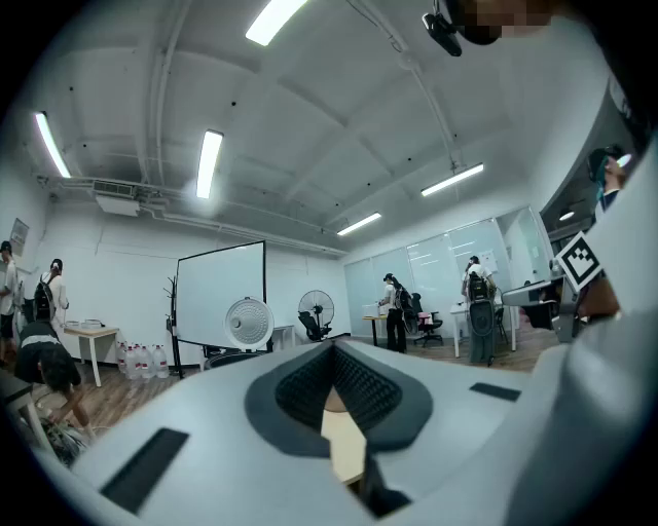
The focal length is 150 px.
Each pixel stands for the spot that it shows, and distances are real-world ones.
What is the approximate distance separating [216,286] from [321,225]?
3.851 m

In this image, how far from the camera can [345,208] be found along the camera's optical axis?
13.078ft

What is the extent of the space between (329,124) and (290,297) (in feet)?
12.331

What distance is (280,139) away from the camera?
2102 millimetres

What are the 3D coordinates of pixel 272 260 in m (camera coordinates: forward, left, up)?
(3.815, 1.451, 0.134)

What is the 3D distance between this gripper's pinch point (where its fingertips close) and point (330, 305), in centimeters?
308.4

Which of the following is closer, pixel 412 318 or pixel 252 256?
pixel 252 256

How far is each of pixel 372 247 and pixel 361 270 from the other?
810 millimetres

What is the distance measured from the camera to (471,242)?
8.807ft

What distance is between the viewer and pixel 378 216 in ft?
10.228

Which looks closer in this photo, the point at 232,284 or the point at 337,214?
the point at 232,284

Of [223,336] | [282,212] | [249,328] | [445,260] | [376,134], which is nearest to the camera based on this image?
[249,328]

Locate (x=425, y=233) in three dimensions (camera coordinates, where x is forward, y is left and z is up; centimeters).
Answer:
(345.9, -237.5, 79.8)

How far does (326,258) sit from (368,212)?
6.438 ft

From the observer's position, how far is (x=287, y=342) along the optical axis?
11.355ft

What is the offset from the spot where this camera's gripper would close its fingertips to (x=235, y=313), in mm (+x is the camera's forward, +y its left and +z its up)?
(580, 479, -190)

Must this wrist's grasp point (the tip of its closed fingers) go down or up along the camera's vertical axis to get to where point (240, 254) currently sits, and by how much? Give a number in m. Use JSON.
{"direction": "up", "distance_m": 0.152}

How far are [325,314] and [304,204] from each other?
113.56 inches

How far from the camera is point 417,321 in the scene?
2860mm

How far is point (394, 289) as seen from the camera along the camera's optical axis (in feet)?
9.213

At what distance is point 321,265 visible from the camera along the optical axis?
15.862 feet

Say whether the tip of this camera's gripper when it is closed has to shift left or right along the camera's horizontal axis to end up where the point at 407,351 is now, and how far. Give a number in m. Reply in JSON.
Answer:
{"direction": "right", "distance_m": 1.487}

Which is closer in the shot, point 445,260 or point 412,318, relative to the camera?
point 412,318

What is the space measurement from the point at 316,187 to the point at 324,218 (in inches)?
50.33

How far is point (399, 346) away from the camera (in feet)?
8.515

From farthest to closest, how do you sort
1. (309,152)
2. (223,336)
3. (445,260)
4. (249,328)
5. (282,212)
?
(282,212) > (445,260) > (309,152) > (223,336) > (249,328)

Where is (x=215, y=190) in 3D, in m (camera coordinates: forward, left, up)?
(2.783, 2.542, 1.676)
